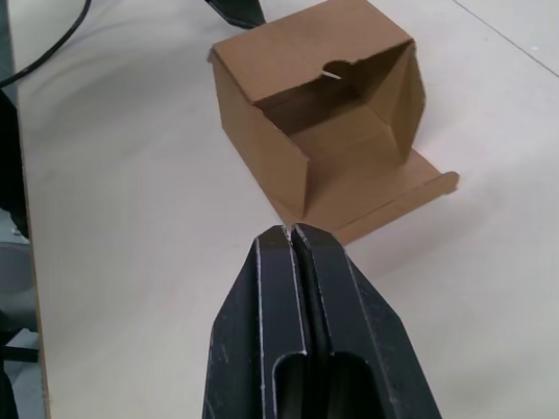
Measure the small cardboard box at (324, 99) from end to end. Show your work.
Physical size: about 14.4 cm
Opposite edges: (292, 14), (374, 228)
Size in the image = sqrt((374 - 292)^2 + (228 - 14)^2) = 229 px
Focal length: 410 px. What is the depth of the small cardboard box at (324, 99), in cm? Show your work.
Distance from the camera = focal length * physical size / size in the image = 410 * 14.4 / 229 = 25.8 cm
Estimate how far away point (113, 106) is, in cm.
33.6
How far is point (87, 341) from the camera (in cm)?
23.3
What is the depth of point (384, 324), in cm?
6.5
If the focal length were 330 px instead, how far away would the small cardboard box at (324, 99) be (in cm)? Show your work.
Distance from the camera = focal length * physical size / size in the image = 330 * 14.4 / 229 = 20.8 cm
